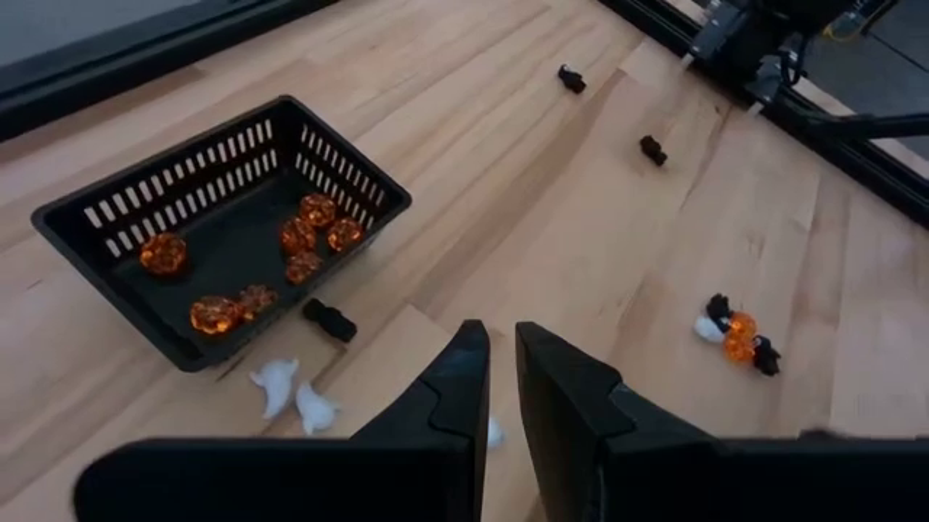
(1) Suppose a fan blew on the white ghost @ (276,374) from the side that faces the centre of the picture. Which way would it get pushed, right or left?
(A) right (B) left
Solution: B
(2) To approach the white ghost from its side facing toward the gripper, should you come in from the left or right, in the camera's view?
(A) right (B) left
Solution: A
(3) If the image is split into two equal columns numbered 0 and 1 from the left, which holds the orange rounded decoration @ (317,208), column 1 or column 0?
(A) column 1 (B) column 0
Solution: B
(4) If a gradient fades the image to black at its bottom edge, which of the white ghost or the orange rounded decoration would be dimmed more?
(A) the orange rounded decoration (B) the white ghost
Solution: B
